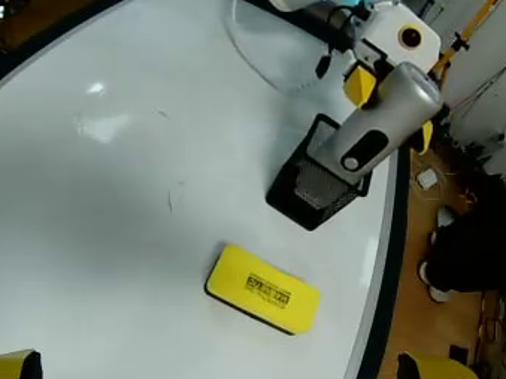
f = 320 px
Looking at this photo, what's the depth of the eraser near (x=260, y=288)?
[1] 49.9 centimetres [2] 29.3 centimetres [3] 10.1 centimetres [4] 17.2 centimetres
[2]

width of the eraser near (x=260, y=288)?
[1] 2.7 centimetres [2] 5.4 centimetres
[2]

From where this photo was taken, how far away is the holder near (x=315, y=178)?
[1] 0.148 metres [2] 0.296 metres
[2]

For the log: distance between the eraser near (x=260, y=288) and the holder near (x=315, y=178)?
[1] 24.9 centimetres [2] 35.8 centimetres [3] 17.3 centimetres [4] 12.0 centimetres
[4]

